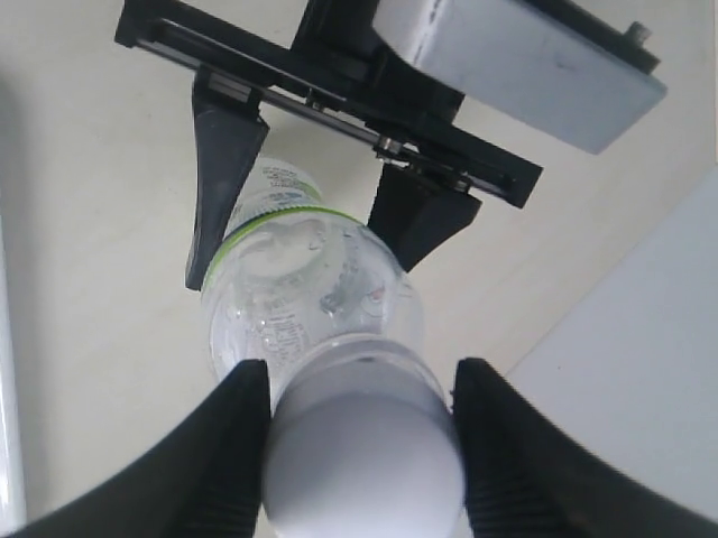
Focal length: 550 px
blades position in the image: Can't see any blades.
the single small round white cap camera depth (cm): 8.1
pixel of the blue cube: Blue cube not found.
